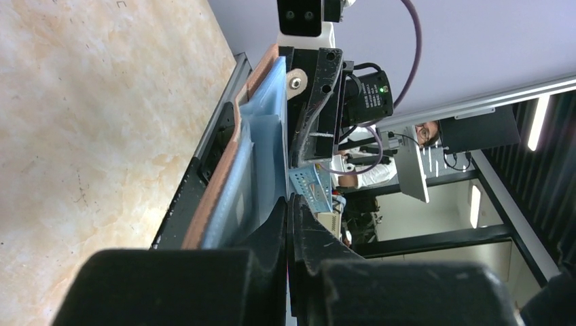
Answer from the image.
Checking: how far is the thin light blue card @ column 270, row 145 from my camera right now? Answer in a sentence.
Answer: The depth is 13.4 centimeters.
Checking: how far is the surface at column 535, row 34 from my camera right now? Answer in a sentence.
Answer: The depth is 64.9 centimeters.
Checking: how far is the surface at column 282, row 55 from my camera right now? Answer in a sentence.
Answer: The depth is 26.3 centimeters.
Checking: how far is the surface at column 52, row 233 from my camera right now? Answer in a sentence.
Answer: The depth is 22.3 centimeters.
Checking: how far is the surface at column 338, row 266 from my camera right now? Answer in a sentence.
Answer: The depth is 3.4 centimeters.
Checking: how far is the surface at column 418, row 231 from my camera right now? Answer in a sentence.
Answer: The depth is 497.6 centimeters.
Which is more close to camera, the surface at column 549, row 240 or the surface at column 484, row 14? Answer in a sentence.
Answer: The surface at column 484, row 14 is closest.
